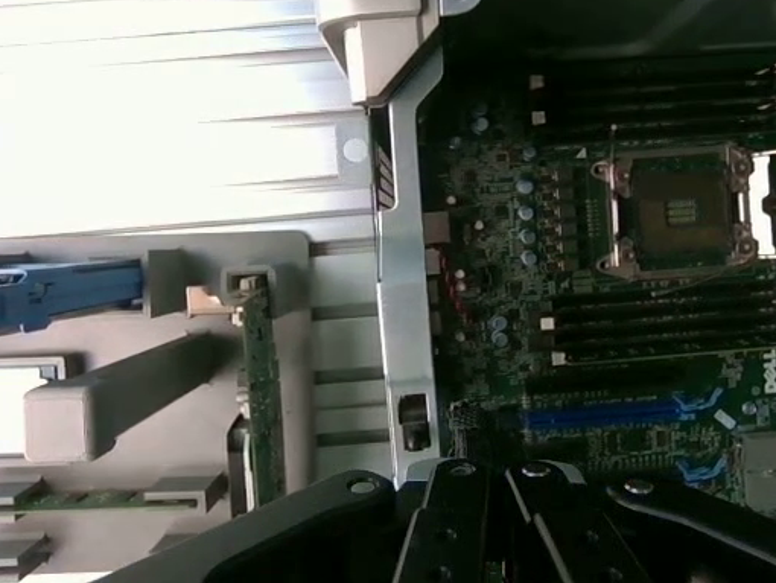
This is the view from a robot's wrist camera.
The camera sees the CPU socket at column 677, row 200 at a depth of 35.0 cm.
Side to side, the width of the CPU socket at column 677, row 200 is about 8.2 cm.
The motherboard at column 671, row 244 sits 35.1 cm from the camera.
The vector from the motherboard at column 671, row 244 to the CPU socket at column 677, row 200 has a length of 2.6 cm.
